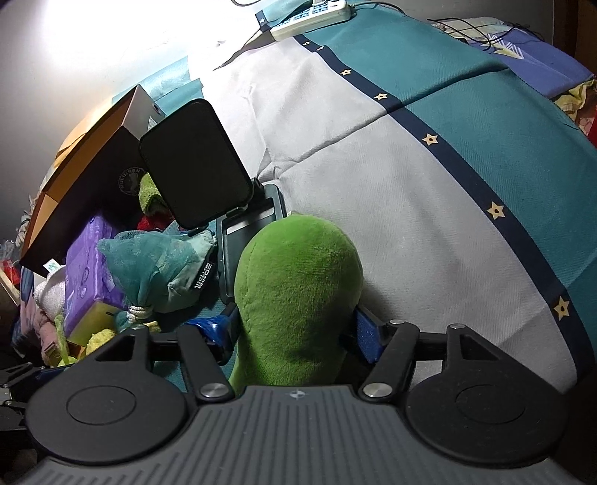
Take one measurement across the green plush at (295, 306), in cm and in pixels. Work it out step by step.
Physical span ≈ 5.4 cm
Endpoints: (235, 302), (354, 310)
Span in the image = √((354 − 235)² + (310 − 302)²) = 119 px
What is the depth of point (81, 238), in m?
0.27
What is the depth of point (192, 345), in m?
0.08
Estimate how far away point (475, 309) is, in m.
0.15
